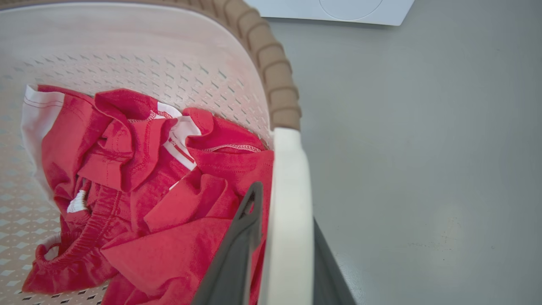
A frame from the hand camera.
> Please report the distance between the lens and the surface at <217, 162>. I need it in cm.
15.5 centimetres
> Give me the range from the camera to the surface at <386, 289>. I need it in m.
0.160 metres
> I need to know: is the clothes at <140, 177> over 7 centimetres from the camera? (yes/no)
yes
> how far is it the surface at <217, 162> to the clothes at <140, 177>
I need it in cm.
6.8 centimetres
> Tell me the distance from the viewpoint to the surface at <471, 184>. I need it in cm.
15.2 centimetres
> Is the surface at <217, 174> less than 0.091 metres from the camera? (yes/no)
no
